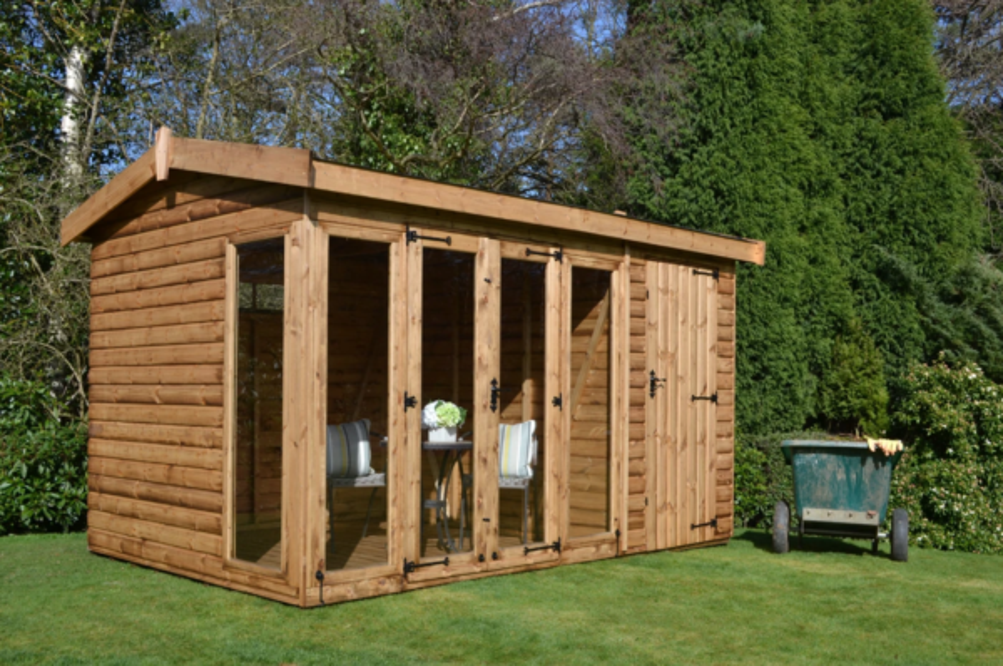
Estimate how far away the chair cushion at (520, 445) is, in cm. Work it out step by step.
Opposite edges: (518, 422), (518, 478)
Physical span ≈ 36.5 cm
Span in the image = 478 − 422 = 56 px
Focal length ≈ 1060 px
Depth = focal length × physical span / span in the image = 1060 × 36.5 / 56 = 690.9 cm
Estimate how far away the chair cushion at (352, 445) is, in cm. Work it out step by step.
Opposite edges: (349, 422), (349, 478)
Physical span ≈ 36.0 cm
Span in the image = 478 − 422 = 56 px
Depth = focal length × physical span / span in the image = 1060 × 36.0 / 56 = 681.4 cm
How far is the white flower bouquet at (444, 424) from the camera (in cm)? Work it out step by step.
Opposite edges: (421, 417), (466, 417)
Physical span ≈ 28.7 cm
Span in the image = 466 − 421 = 45 px
Depth = focal length × physical span / span in the image = 1060 × 28.7 / 45 = 676.0 cm
